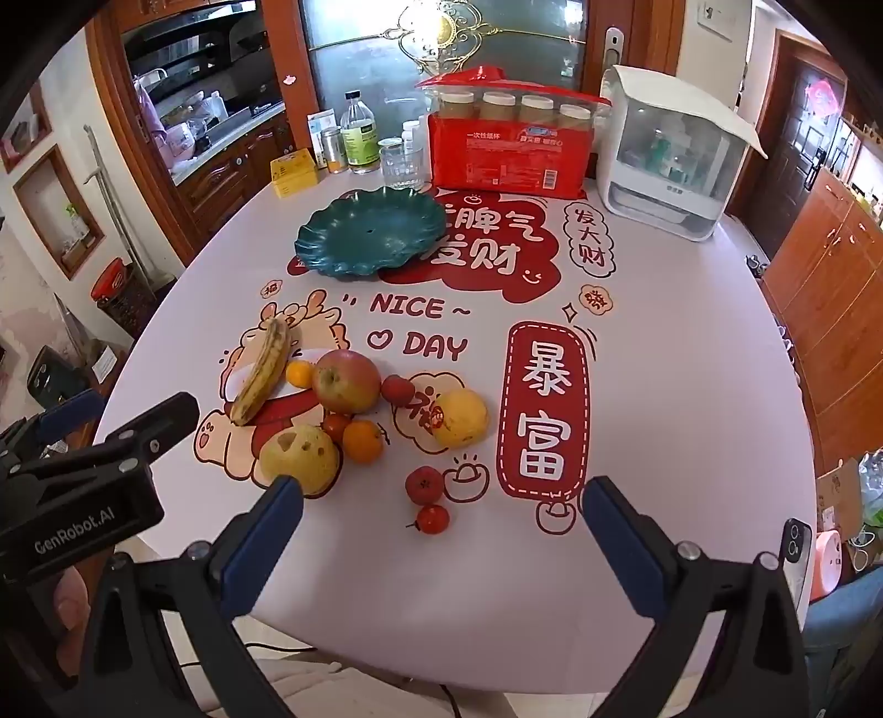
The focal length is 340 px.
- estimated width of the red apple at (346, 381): 7 centimetres
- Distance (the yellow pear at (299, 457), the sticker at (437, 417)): 13 centimetres
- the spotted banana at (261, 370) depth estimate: 34 centimetres
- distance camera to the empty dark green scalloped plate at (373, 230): 50 centimetres
